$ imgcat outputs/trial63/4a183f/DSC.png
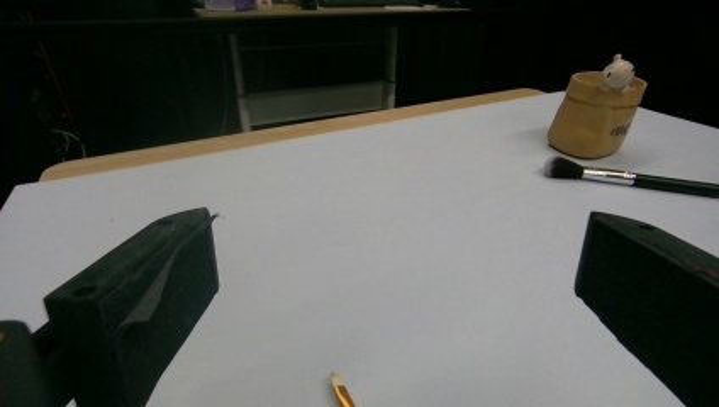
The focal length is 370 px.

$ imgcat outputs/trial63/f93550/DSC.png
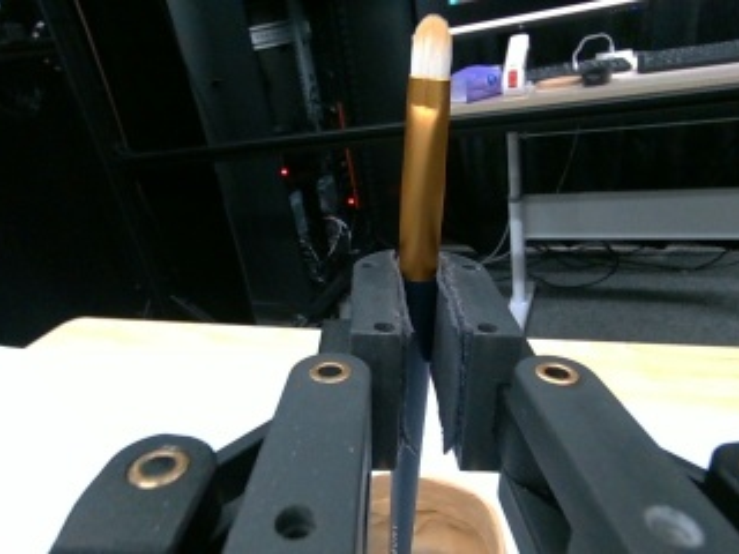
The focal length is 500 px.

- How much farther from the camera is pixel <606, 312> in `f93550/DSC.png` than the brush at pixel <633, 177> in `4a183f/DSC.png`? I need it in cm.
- 128.2 cm
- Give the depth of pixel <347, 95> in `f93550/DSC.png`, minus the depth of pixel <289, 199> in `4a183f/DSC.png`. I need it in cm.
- 157.5 cm
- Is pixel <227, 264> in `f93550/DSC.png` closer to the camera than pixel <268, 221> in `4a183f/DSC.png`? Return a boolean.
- False
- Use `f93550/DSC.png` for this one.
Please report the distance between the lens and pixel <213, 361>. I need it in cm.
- 49.3 cm
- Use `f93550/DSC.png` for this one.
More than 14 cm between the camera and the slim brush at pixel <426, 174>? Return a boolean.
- False
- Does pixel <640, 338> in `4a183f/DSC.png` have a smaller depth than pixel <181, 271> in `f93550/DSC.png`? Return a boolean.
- True
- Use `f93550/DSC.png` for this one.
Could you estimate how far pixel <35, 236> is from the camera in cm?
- 127.0 cm
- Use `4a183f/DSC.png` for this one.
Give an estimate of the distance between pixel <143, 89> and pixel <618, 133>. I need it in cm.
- 159.4 cm
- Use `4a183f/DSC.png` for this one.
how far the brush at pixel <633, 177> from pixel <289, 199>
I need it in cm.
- 32.4 cm
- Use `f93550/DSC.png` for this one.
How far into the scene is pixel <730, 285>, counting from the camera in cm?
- 163.3 cm
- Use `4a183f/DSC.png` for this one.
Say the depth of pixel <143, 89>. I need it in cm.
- 144.5 cm
